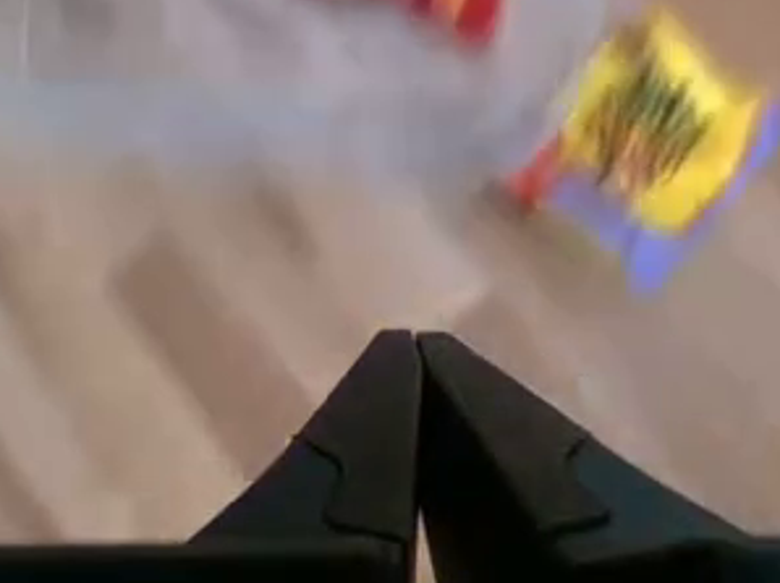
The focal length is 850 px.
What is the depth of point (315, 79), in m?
0.336
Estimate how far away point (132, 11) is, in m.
0.350
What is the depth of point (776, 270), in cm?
30.6
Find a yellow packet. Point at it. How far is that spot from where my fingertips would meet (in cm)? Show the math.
Where the fingertips would meet: pixel (425, 365), depth ≈ 10.9 cm
Yellow packet: pixel (655, 137), depth ≈ 30.8 cm
Forward = object depth - fingertip depth = 30.8 - 10.9 = 19.9 cm
Right of the fingertips ≈ 10.3 cm
Down from the fingertips ≈ -4.9 cm
Straight-line distance = √(forward² + right² + down²) = √(19.9² + 10.3² + (-4.9)²) = 22.9 cm
